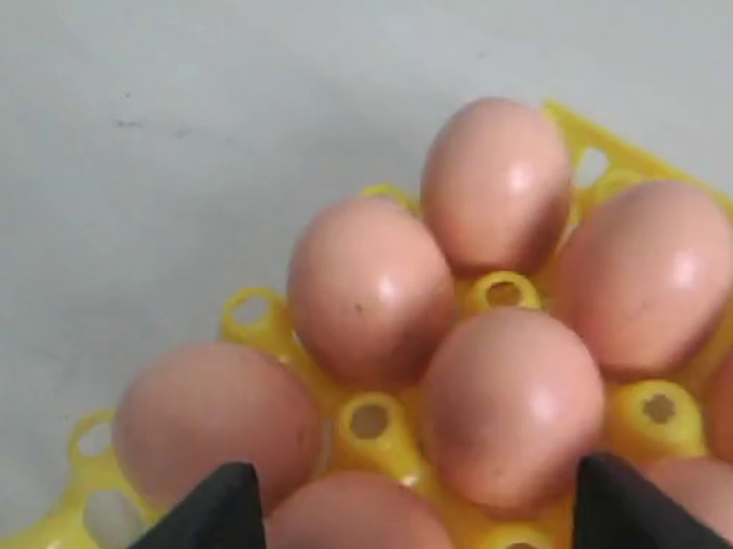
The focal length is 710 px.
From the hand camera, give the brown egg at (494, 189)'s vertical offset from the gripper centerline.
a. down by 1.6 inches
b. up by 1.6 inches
b.
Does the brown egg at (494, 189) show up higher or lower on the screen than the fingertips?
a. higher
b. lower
a.
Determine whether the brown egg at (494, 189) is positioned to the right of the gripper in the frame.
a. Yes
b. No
a.
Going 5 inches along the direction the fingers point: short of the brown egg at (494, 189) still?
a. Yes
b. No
b.
